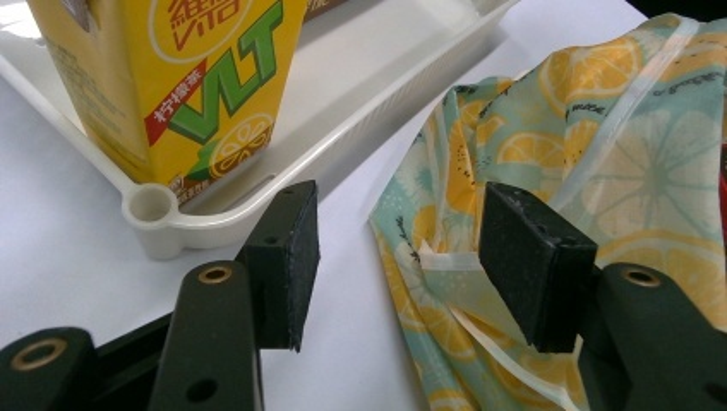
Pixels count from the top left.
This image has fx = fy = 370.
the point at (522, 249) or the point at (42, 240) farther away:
The point at (42, 240)
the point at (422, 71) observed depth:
20.1 cm
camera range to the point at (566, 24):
35.7 cm
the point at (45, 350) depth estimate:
5.5 cm
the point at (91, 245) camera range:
14.6 cm
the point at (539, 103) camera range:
17.2 cm
